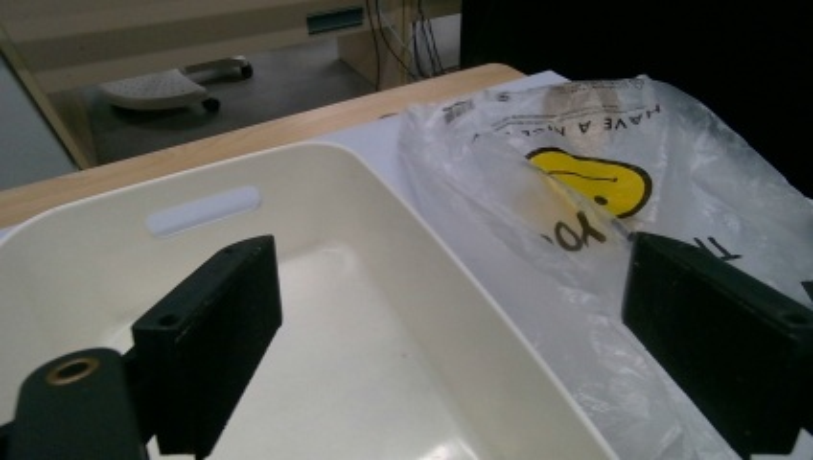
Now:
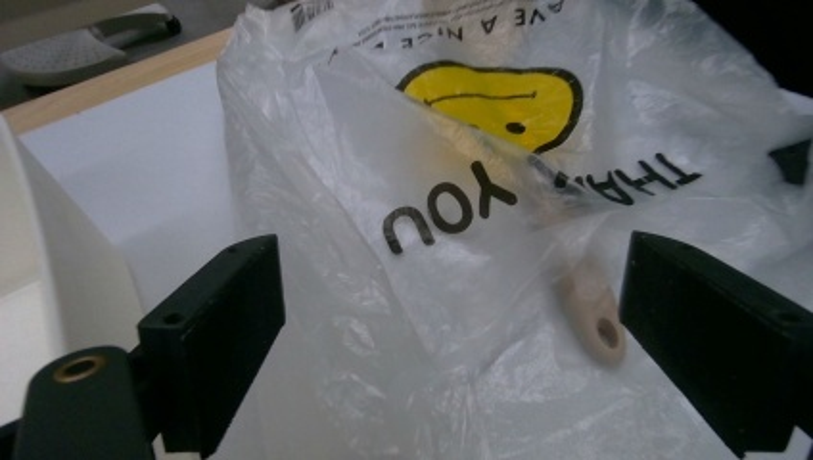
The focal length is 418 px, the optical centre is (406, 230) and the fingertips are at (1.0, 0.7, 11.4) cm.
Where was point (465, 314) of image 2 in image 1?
[581, 299]
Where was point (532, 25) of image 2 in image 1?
[616, 130]
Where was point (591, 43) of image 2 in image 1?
[660, 151]
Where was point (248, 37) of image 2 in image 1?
[412, 125]
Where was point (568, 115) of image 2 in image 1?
[640, 198]
